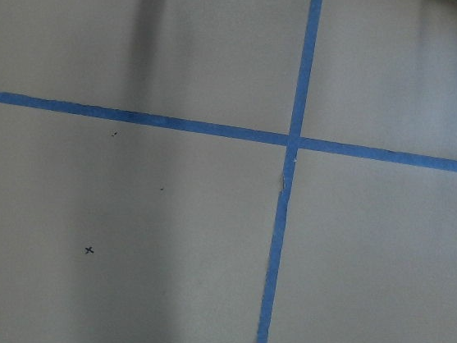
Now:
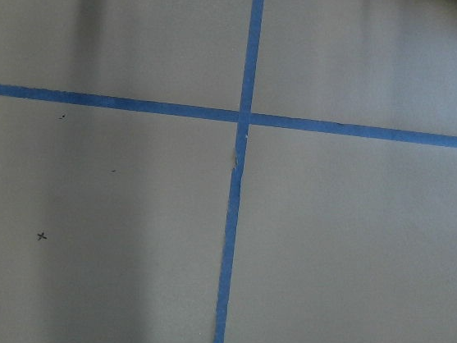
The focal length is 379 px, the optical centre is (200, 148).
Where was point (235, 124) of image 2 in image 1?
[284, 147]
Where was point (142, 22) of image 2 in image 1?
[195, 43]
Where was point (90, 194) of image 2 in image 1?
[138, 211]
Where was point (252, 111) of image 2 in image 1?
[301, 135]
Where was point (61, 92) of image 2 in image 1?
[114, 110]
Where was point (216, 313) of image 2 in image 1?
[257, 335]
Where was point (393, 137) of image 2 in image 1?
[444, 167]
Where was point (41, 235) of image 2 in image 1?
[88, 249]
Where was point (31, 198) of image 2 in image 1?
[81, 213]
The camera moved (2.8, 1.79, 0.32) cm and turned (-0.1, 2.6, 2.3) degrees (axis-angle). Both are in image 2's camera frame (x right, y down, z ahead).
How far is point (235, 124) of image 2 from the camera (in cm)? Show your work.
Match in image 1: (284, 147)
Lens distortion: small
Corrected for the turn = (284, 147) rotated by (0.1, -2.6, -2.3) degrees = (266, 143)
Shift in x = 266 - 235 = 31 px
Pixels from centre = 266 - 200 = 66 px
Depth = (focal length * move right - pixels from centre * move ahead) / shift = (379 * 2.8 - 66 * 0.32) / 31 = (1061.2 - 21.12) / 31 = 1040.08 / 31 = 33.6 cm
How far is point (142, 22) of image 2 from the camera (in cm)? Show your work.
Match in image 1: (195, 43)
Lens distortion: small
Corrected for the turn = (195, 43) rotated by (0.1, -2.6, -2.3) degrees = (174, 43)
Shift in x = 174 - 142 = 32 px
Pixels from centre = 174 - 200 = -26 px
Depth = (focal length * move right - pixels from centre * move ahead) / shift = (379 * 2.8 - (-26) * 0.32) / 32 = (1061.2 - (-8.32)) / 32 = 1069.52 / 32 = 33.4 cm
